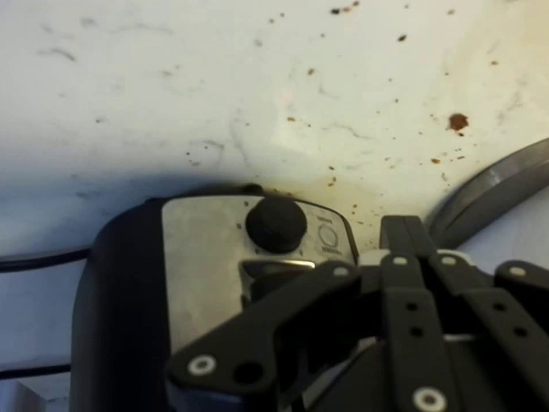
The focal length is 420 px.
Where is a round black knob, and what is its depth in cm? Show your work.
Location: (276, 224)
Edges: (256, 204), (298, 246)
Size in the image = √((298 − 256)² + (246 − 204)²) = 59 px
Actual size ≈ 2.8 cm
Distance from the camera = focal length × actual size / size in the image = 420 × 2.8 / 59 = 19.9 cm
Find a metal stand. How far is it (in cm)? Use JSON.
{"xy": [532, 165], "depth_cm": 26.8}
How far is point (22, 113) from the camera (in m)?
0.166
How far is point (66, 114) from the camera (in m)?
0.171
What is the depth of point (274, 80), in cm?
18.3
